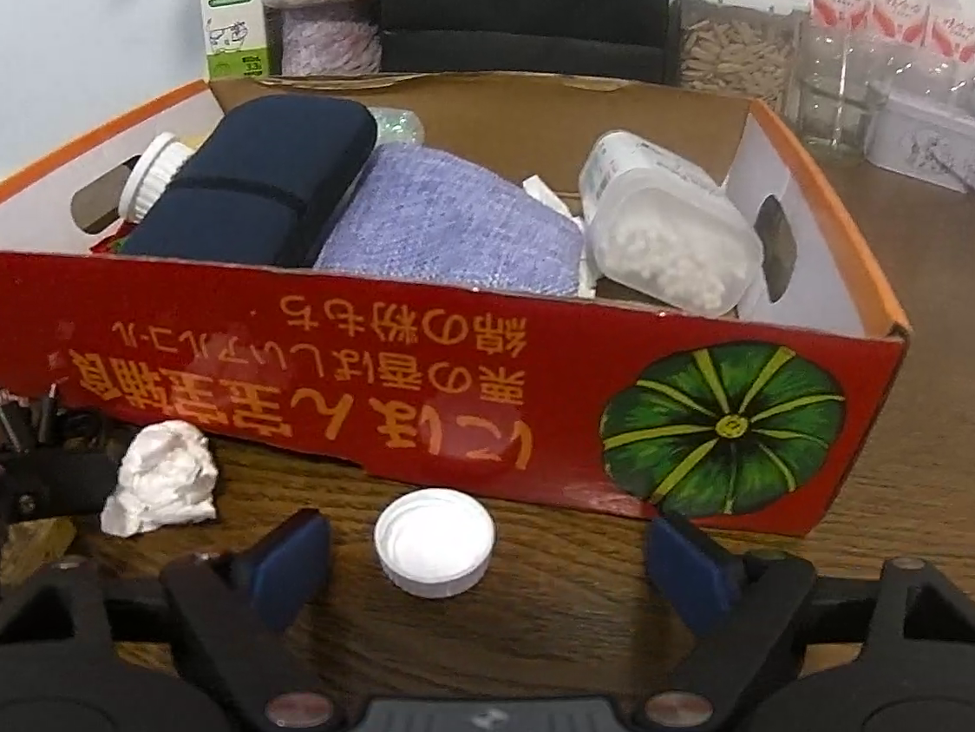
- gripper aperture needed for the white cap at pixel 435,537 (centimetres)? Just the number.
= 3.0
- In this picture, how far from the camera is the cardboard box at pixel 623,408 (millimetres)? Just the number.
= 148
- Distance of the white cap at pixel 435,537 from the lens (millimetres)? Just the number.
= 158
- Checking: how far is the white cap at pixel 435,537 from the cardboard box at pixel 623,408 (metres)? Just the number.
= 0.056
